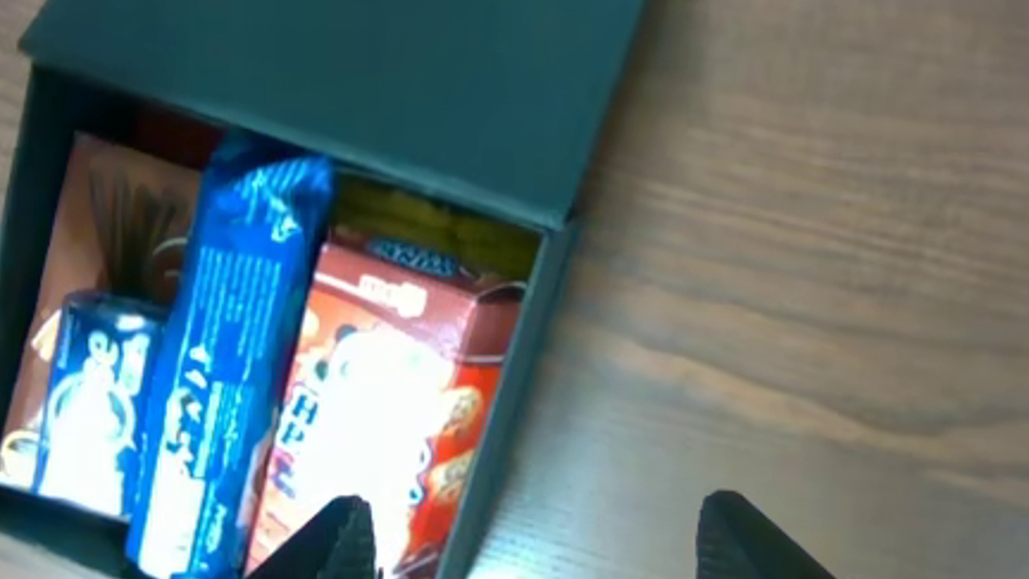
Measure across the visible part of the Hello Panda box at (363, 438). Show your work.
True size ~ 6.8 cm
Edge pixels: (282, 414), (467, 470)
Size in pixels = sqrt((467 - 282)**2 + (470 - 414)**2) = 193 px
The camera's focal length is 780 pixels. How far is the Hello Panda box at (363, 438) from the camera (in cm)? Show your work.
Depth = focal length * true size / size in pixels = 780 * 6.8 / 193 = 27.5 cm
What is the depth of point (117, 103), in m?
0.301
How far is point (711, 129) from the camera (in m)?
0.312
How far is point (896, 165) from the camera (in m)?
0.302
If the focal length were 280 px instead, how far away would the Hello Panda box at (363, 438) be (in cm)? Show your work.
Depth = focal length * true size / size in pixels = 280 * 6.8 / 193 = 9.9 cm
